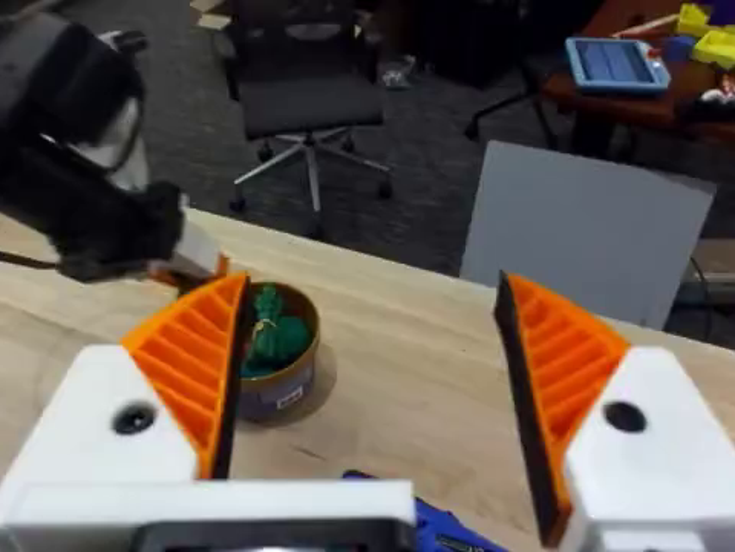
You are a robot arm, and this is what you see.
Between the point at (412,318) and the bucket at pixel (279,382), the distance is 23 cm.
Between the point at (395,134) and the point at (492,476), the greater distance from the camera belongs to the point at (395,134).
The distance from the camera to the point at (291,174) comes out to 237 cm.
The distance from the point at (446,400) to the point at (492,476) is 10 cm.
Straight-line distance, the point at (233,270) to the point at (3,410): 32 cm.
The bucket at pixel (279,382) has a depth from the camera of 59 cm.
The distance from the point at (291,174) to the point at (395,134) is 56 cm.
